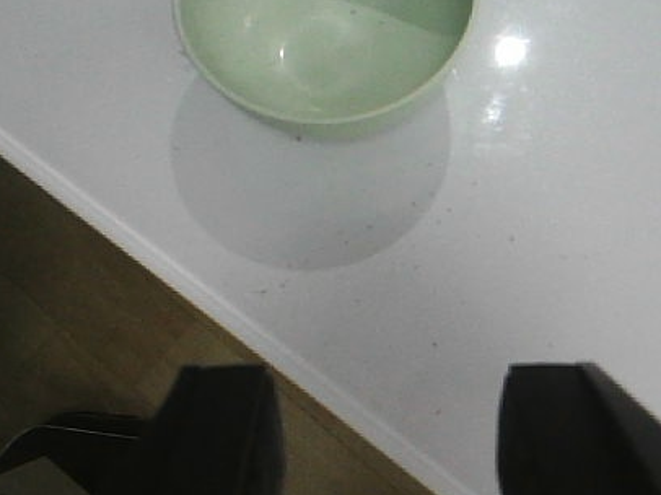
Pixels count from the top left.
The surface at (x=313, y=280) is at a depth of 37.1 cm.
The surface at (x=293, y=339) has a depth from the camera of 36.3 cm.
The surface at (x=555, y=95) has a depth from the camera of 39.0 cm.
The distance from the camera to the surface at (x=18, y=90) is 41.4 cm.
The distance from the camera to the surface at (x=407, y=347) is 35.7 cm.
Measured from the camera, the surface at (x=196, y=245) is 38.1 cm away.
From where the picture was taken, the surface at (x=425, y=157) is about 38.5 cm away.
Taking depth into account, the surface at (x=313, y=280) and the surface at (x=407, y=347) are 5.3 cm apart.
